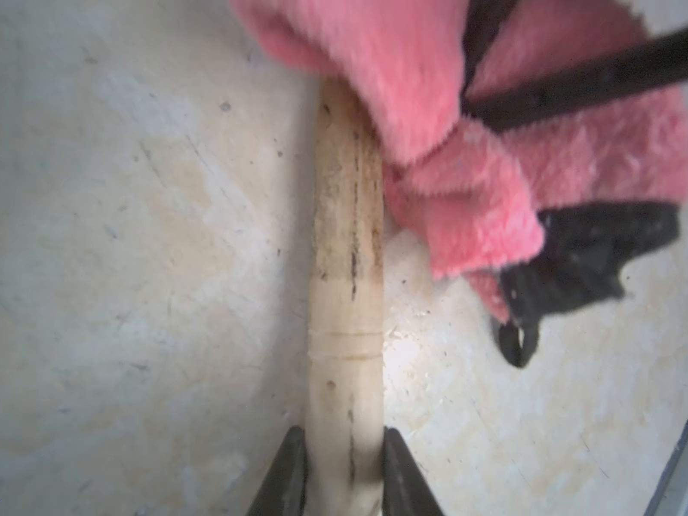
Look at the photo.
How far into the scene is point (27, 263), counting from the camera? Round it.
7 centimeters
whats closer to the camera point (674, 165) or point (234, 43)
point (674, 165)
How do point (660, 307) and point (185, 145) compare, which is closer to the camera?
point (185, 145)
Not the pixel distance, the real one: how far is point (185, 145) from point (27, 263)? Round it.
5 centimeters
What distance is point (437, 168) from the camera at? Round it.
7 centimeters
